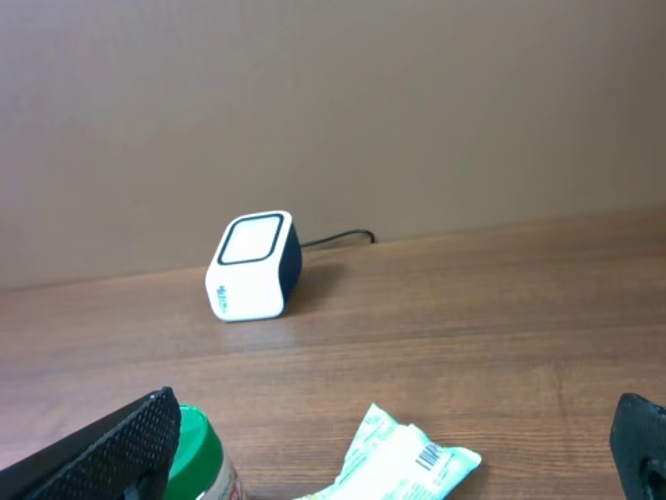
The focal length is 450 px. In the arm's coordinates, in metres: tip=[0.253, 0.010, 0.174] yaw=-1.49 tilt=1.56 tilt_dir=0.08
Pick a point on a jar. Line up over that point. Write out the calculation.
Jar: at (203, 479)
Where the gripper would land: below the picture
Offset right in the picture ≈ -0.121 m
Offset up in the picture ≈ 0.086 m
Picture right, in the arm's axes = (cos(yaw), sin(yaw)) = (cos(-1.49), sin(-1.49)) = (0.081, -0.997)
Picture up, in the arm's axes = (-sin(yaw), cos(yaw)) = (0.997, 0.081)
Move = offset right × picture right + offset up × picture up = -0.121 × (0.081, -0.997) + 0.086 × (0.997, 0.081) = (0.076, 0.128) m
Target = tip + move = (0.253, 0.010) + (0.076, 0.128) = (0.329, 0.138) m
Distance to move = √(0.076² + 0.128²) = 0.149 m
Lined up already (within 0.02 m)? 0.149 ≥ 0.02, so no
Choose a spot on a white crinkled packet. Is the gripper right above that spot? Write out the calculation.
White crinkled packet: at (401, 467)
Where the gripper would land: below the picture
Offset right in the picture ≈ -0.025 m
Offset up in the picture ≈ 0.115 m
Picture right, in the arm's axes = (cos(yaw), sin(yaw)) = (cos(-1.49), sin(-1.49)) = (0.081, -0.997)
Picture up, in the arm's axes = (-sin(yaw), cos(yaw)) = (0.997, 0.081)
Move = offset right × picture right + offset up × picture up = -0.025 × (0.081, -0.997) + 0.115 × (0.997, 0.081) = (0.113, 0.034) m
Target = tip + move = (0.253, 0.010) + (0.113, 0.034) = (0.366, 0.044) m
Distance to move = √(0.113² + 0.034²) = 0.118 m
Lined up (within 0.02 m)? 0.118 ≥ 0.02, so no
